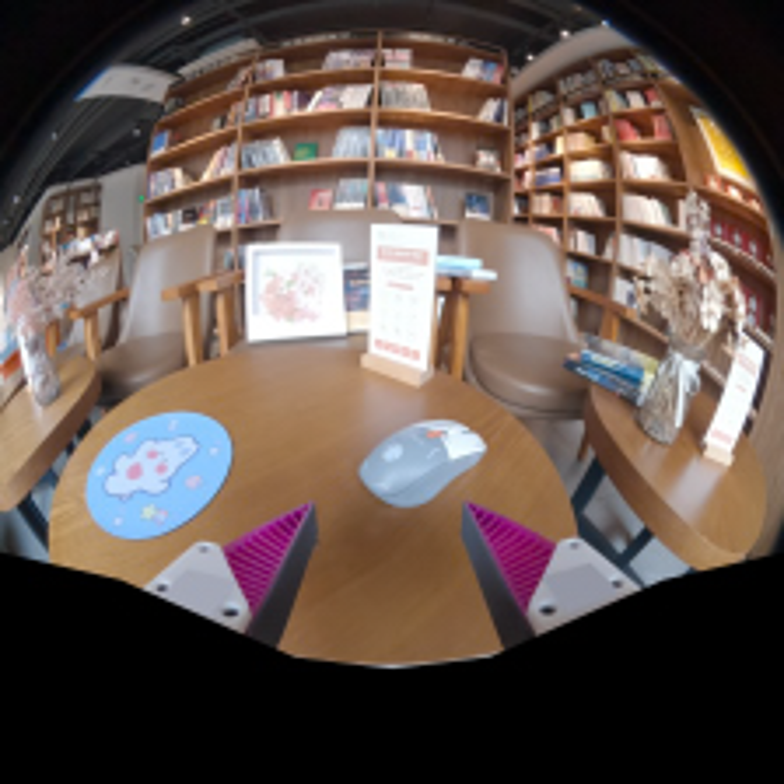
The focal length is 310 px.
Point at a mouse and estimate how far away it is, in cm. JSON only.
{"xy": [418, 460], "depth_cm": 25.1}
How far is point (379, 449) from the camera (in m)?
0.270
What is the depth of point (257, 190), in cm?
146.5
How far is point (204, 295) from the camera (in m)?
0.870
